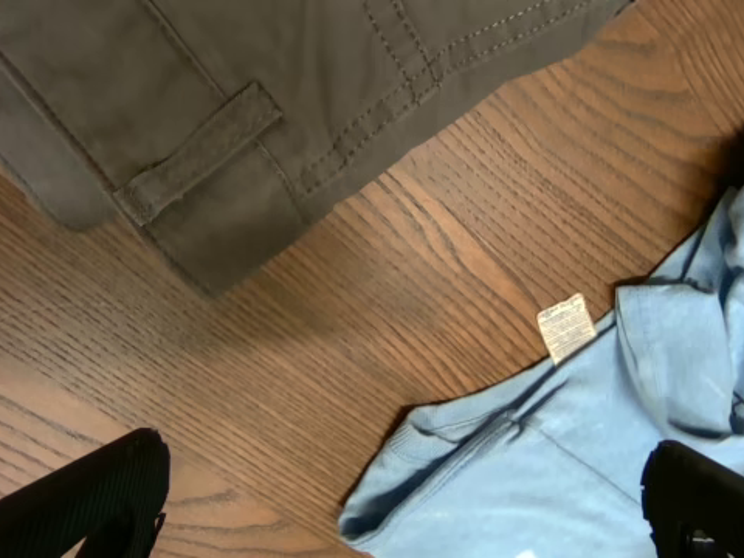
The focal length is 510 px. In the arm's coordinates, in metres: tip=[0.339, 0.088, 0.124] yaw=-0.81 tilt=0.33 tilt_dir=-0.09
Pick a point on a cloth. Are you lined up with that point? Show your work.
Cloth: at (740, 358)
Spot straight below the gripper: (331, 286)
Offset right in the image ≈ 0.228 m
Offset up in the image ≈ -0.054 m
Image right, in the arm's axes = (cos(yaw), sin(yaw)) = (cos(-0.81), sin(-0.81)) = (0.689, -0.724)
Image up, in the arm's axes = (-sin(yaw), cos(yaw)) = (0.724, 0.689)
Move = offset right × image right + offset up × image up = 0.228 × (0.689, -0.724) + (-0.054) × (0.724, 0.689) = (0.118, -0.202) m
New position = tip + move = (0.339, 0.088) + (0.118, -0.202) = (0.457, -0.114) m
Length of the move = √(0.118² + (-0.202)²) = 0.234 m
Lined up (within 0.02 m)? 0.234 ≥ 0.02, so no
